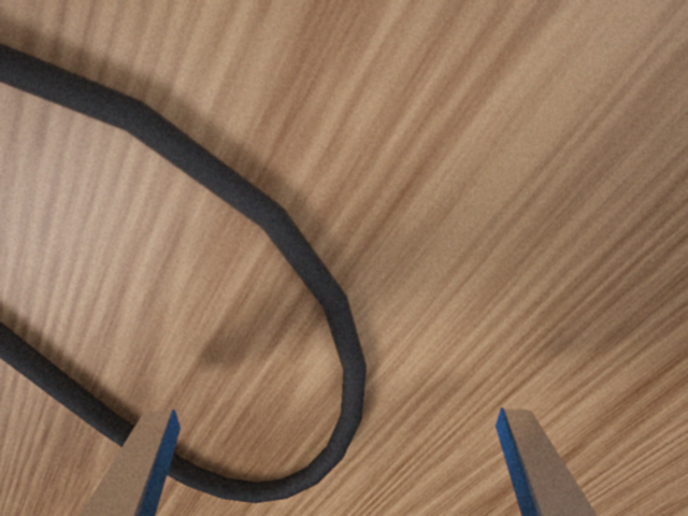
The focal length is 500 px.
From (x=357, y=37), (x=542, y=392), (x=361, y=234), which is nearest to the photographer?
(x=357, y=37)

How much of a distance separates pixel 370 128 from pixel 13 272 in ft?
0.28

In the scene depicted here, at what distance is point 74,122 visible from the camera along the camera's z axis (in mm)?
94

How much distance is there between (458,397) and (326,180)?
0.08 m

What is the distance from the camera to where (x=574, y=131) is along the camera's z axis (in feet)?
0.32

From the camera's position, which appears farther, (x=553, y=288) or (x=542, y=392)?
(x=542, y=392)

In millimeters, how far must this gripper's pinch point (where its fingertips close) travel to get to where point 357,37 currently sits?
87

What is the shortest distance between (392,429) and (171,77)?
0.376ft

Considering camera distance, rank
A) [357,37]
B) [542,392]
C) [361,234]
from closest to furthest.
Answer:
[357,37] < [361,234] < [542,392]

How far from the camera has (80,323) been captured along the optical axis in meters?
0.12

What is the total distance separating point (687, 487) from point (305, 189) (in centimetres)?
17.8

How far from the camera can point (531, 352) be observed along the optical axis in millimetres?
134

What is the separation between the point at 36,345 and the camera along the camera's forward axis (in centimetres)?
12.7

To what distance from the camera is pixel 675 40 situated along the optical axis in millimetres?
89

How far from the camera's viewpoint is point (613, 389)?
145 mm

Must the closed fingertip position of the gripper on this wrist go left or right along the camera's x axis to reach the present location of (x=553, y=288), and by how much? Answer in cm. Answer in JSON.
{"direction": "right", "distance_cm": 5.2}

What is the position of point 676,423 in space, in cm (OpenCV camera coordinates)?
(10.3, 5.1, 15.5)

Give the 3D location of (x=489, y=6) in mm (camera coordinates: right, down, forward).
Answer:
(25, -42, 85)

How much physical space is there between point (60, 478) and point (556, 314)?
6.28 inches

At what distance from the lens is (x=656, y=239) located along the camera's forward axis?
0.11 metres

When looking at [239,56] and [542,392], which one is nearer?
[239,56]

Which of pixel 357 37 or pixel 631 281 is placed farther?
pixel 631 281

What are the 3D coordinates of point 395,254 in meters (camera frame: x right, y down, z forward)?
(0.012, -0.001, 0.114)

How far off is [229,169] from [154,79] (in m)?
0.02

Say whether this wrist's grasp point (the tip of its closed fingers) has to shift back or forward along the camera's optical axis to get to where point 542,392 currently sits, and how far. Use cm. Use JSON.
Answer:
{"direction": "forward", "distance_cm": 2.0}

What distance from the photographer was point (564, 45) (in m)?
0.09

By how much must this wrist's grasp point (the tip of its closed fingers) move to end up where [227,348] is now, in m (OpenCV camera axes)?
(-0.029, -0.016, 0.005)
